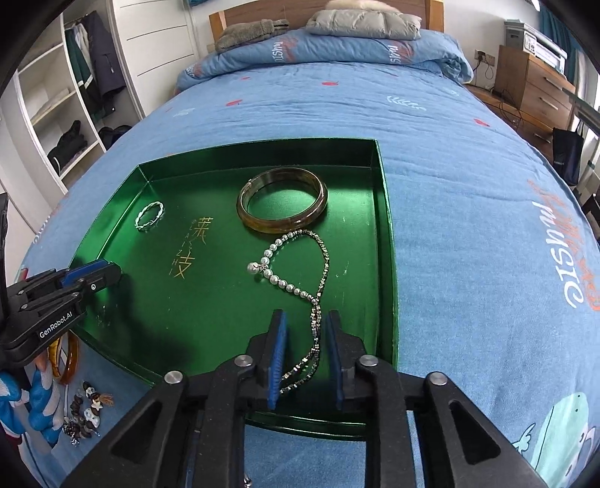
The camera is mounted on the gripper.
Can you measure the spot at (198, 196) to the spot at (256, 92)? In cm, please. ~46.4 centimeters
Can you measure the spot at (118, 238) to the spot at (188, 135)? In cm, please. ~25.3 centimeters
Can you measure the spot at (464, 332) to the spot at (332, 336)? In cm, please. ~9.4 centimeters
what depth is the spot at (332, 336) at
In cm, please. ~9.7 centimeters
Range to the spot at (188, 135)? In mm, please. ~352 millimeters
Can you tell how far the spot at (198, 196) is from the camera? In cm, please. ~21.7 centimeters
